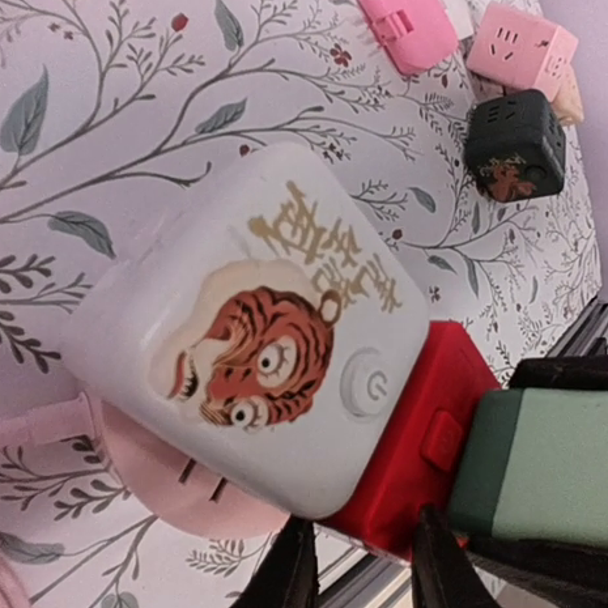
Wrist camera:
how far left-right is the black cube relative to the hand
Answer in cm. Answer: 9.6 cm to the right.
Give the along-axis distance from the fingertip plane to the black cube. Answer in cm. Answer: 21.7 cm.
